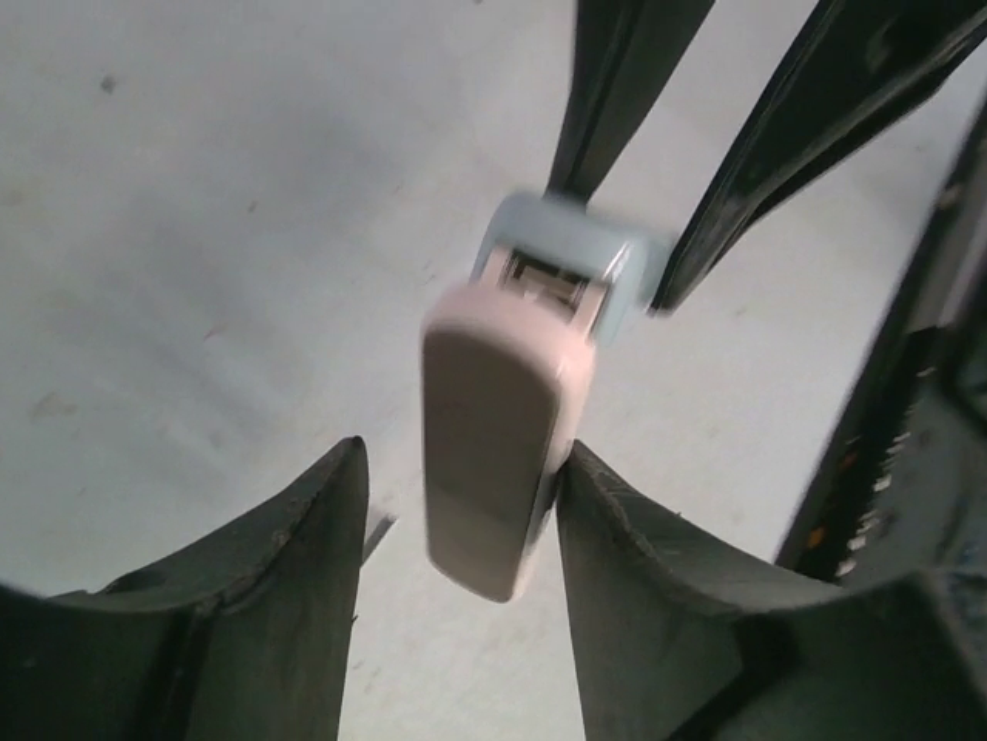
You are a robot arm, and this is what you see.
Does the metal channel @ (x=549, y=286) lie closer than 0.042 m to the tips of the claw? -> No
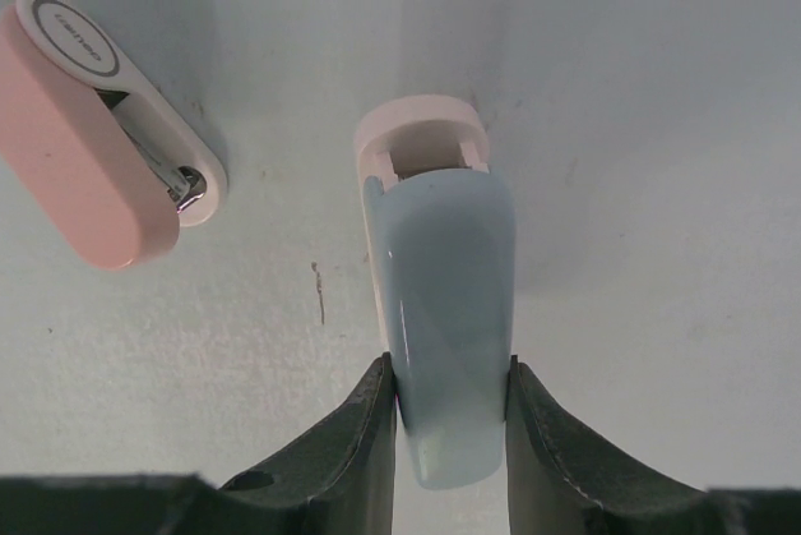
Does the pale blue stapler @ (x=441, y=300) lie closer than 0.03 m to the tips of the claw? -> No
